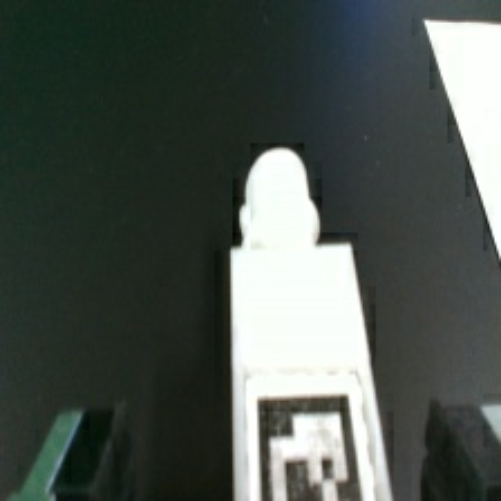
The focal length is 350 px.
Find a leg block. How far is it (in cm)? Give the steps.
Pixel: (291, 336)
Endpoints: (232, 326), (364, 323)
Size in the image = sqrt((364 - 232)^2 + (326 - 323)^2) = 132 px
Actual size: about 3.0 cm
Depth = focal length * actual size / size in the image = 350 * 3.0 / 132 = 8.0 cm
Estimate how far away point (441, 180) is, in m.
0.141
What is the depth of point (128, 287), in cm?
11.6
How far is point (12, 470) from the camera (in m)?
0.094
